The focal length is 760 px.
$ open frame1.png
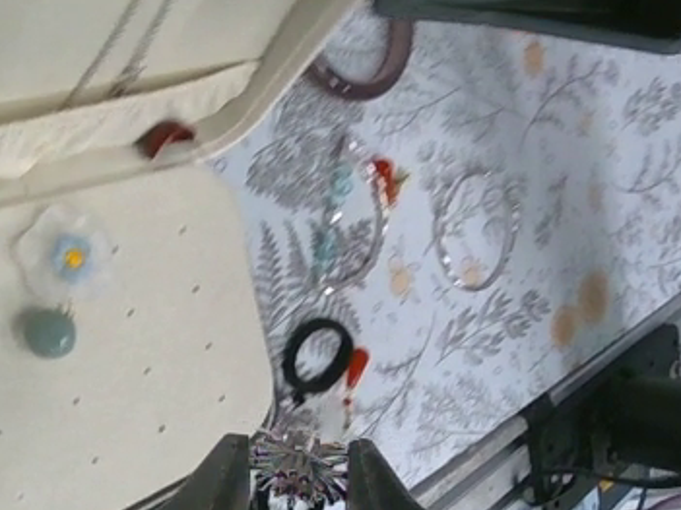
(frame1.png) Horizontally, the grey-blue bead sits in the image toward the left.
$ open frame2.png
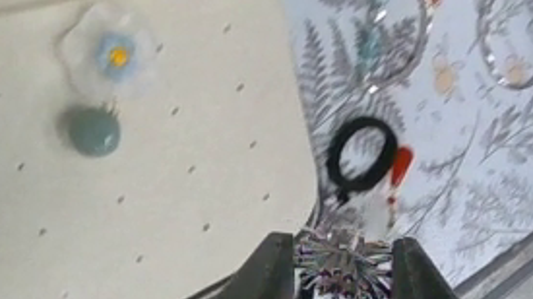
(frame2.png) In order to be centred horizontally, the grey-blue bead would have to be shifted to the right.
